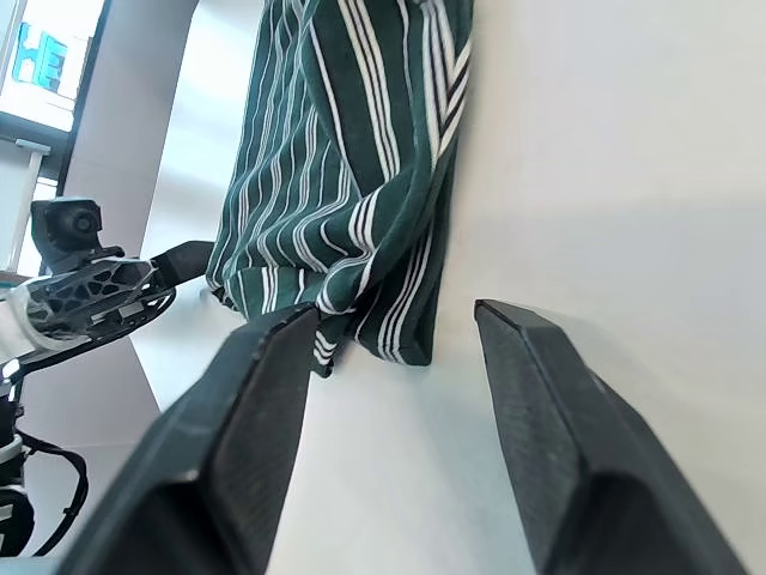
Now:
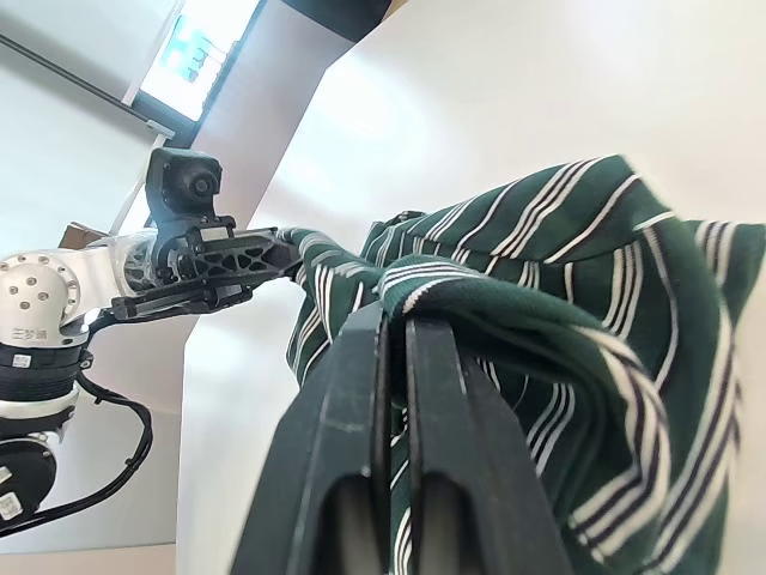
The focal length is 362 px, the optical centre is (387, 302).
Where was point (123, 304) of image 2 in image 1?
moved
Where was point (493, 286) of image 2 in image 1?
moved
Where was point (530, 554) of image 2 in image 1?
on the gripper
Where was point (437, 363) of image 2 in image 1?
on the gripper
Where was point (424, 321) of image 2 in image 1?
moved
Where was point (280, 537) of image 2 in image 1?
on the gripper
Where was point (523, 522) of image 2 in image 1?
on the gripper
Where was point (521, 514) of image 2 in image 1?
on the gripper
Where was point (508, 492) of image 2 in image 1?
on the gripper
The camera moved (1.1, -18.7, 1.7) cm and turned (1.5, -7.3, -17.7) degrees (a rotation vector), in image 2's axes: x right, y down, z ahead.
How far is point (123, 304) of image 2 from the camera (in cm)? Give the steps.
Match in image 1: it moved, so can't triangulate
Depth by eye: about 24.3 cm
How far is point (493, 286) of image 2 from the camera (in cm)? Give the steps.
Match in image 1: it moved, so can't triangulate
Depth by eye: about 8.1 cm
